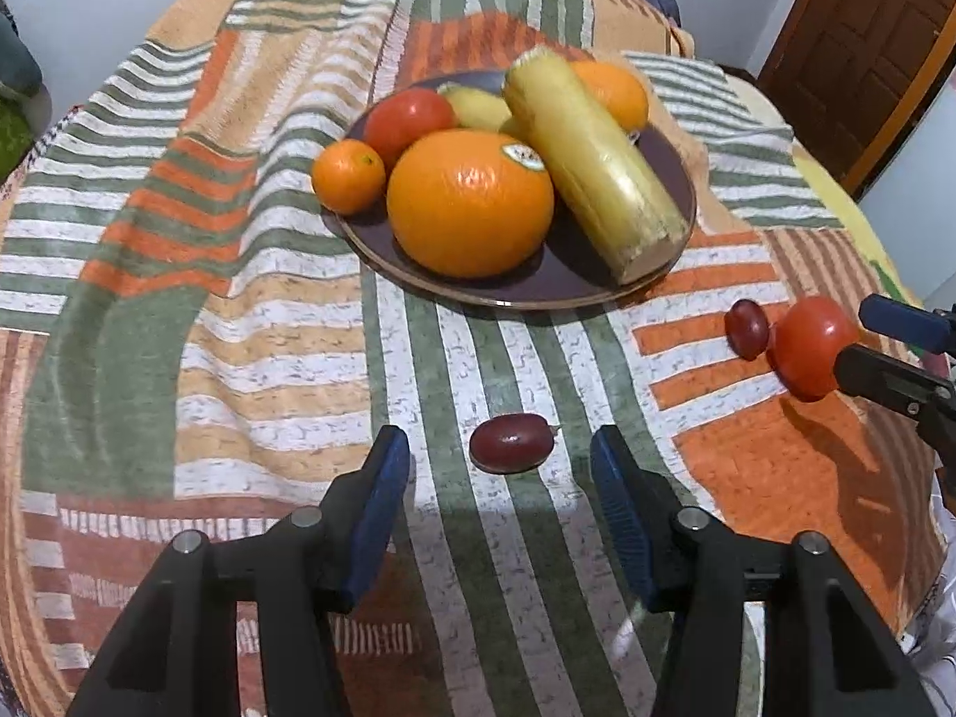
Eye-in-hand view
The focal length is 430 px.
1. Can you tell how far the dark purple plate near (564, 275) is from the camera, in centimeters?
Depth: 18.2 centimeters.
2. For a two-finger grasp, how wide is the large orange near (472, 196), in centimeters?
6.2 centimeters or so.
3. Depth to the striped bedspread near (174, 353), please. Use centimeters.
I'd say 13.6 centimeters.
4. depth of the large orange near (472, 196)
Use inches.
Around 5.6 inches.
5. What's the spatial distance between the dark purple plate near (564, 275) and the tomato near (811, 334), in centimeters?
11.7 centimeters or so.
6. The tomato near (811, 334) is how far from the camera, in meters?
That's 0.154 meters.
